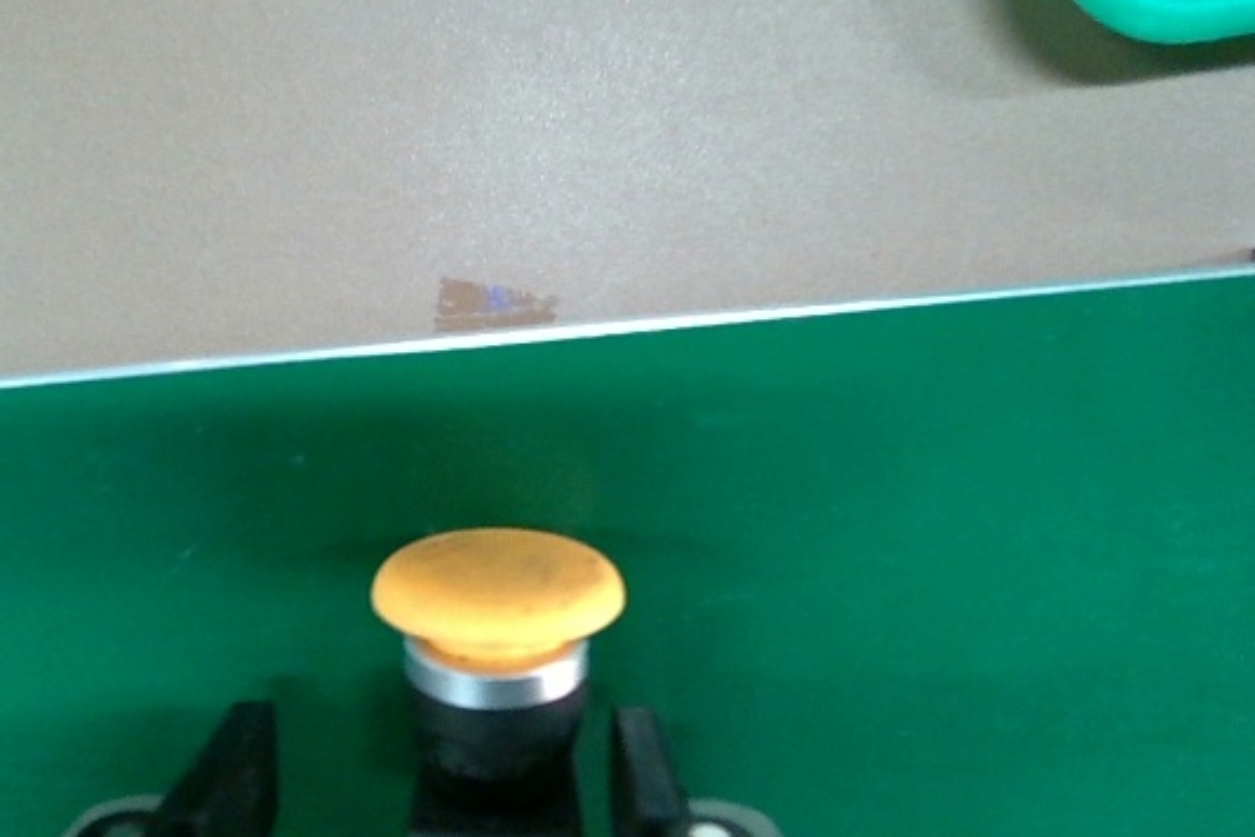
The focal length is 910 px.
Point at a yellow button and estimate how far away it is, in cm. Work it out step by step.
Location: (494, 600)
Edges: (372, 600), (623, 600)
Size in pixels = 623 − 372 = 251 px
Actual size ≈ 3.9 cm
Distance from the camera = focal length × actual size / size in pixels = 910 × 3.9 / 251 = 14.1 cm
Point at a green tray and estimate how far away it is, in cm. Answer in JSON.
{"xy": [934, 548], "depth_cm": 15.8}
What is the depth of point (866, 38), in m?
0.217
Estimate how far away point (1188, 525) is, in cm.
15.8
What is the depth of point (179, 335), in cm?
22.9
